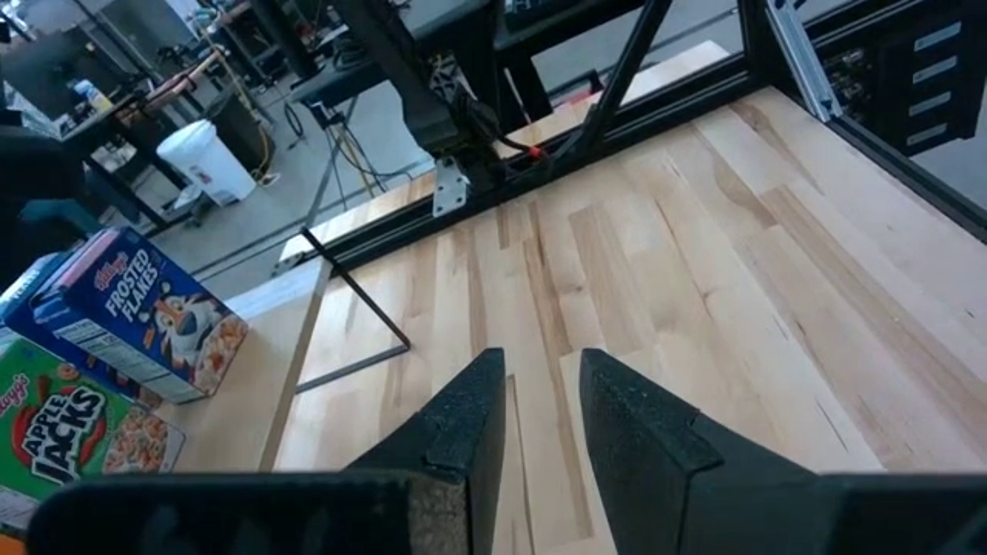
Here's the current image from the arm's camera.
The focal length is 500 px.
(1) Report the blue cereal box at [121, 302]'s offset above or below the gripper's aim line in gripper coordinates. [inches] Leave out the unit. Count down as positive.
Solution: +2.9
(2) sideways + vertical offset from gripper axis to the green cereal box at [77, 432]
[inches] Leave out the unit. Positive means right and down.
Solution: (-10.3, +5.1)
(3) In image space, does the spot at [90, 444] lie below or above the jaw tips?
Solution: Below
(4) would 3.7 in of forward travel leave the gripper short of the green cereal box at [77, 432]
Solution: Yep
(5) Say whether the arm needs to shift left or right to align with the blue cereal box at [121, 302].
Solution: left
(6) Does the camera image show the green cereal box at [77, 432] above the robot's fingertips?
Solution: Nope
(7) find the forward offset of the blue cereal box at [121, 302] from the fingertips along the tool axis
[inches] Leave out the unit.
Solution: 8.4
